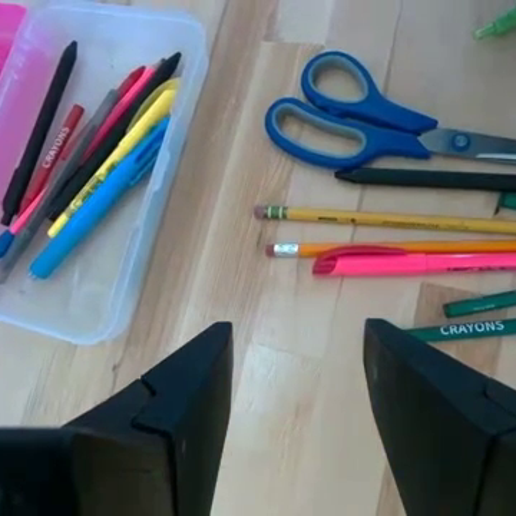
Prompt: What is the current distance between the fingertips and the pink marker at column 442, row 261? Answer in cm. Answer in JSON.
Response: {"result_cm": 17.2}

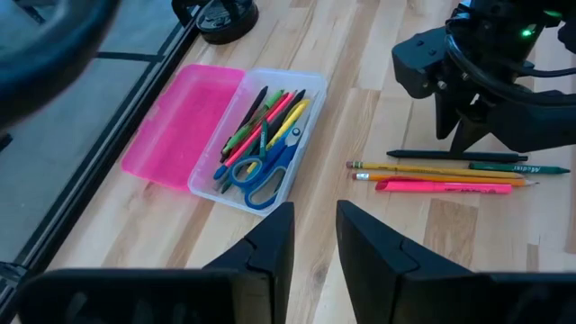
Prompt: What is the current distance between the fingertips and the blue-handled scissors at column 261, row 175? Answer in cm. Answer in JSON.
Response: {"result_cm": 27.2}

